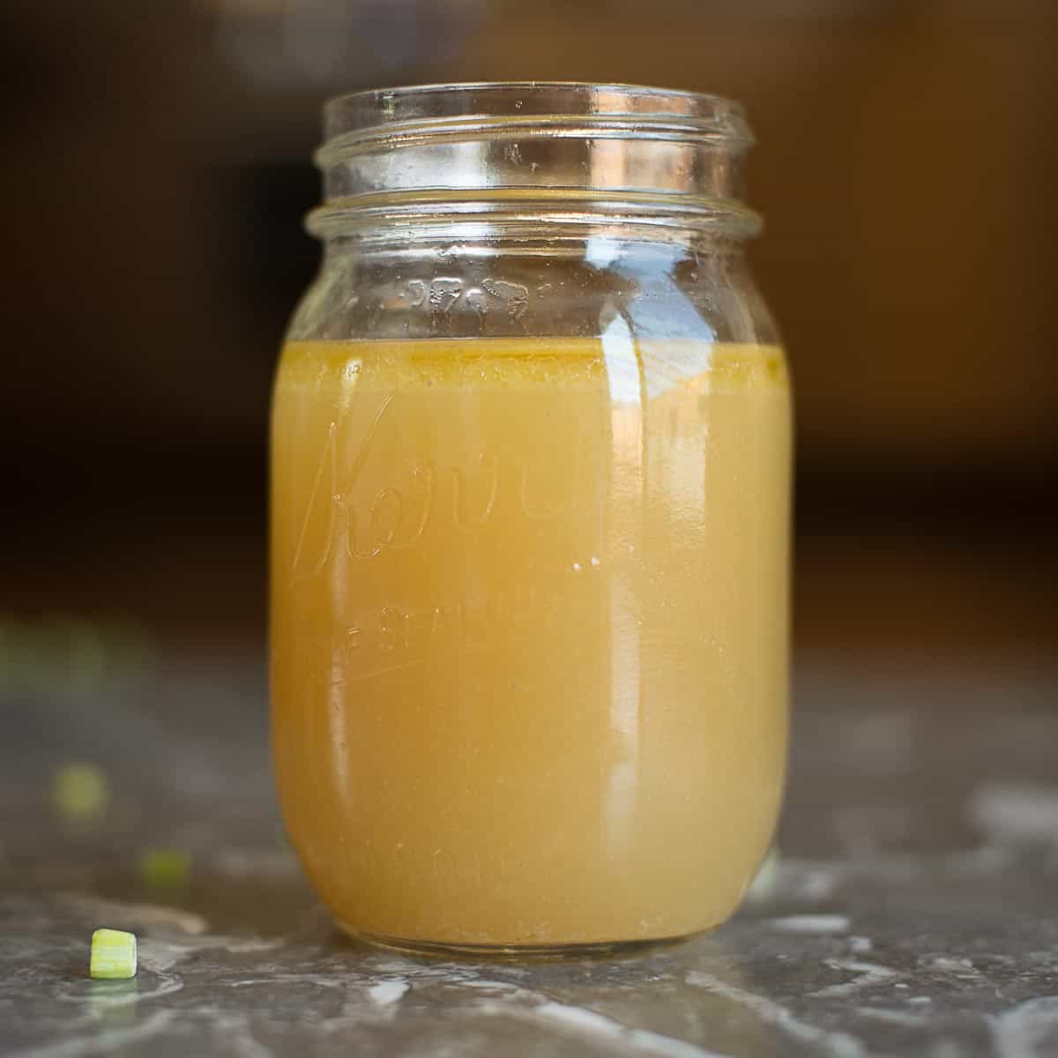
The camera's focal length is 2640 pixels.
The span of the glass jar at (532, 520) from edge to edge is 7.7cm.
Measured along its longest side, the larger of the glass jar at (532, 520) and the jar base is the glass jar.
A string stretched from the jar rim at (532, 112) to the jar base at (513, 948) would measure 12.5cm.
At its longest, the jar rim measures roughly 6.3cm.
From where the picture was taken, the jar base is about 39.7cm away.
